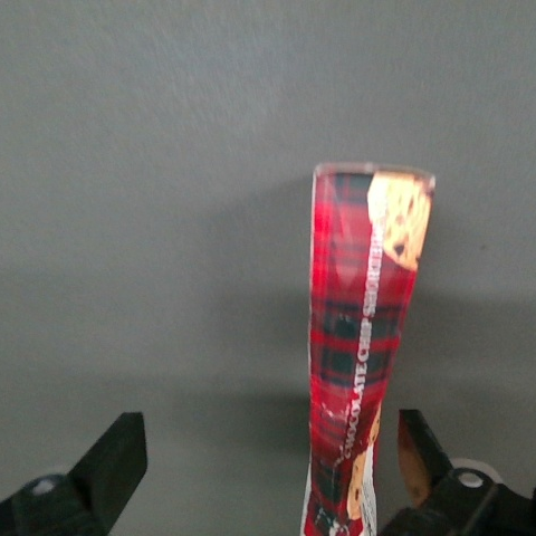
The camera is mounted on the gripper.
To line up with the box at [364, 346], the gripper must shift right.
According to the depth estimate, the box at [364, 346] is 0.139 m from the camera.
